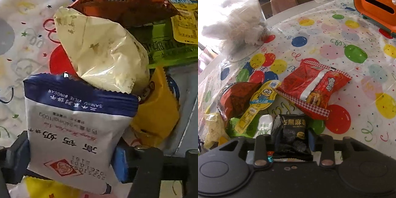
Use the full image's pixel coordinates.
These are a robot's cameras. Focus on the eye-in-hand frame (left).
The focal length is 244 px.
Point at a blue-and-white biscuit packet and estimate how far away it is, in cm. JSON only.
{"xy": [75, 125], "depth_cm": 12.3}
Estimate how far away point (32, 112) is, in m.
0.13
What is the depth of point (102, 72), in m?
0.15
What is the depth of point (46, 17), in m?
0.23
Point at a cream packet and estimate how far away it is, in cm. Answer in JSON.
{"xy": [104, 54], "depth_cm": 15.6}
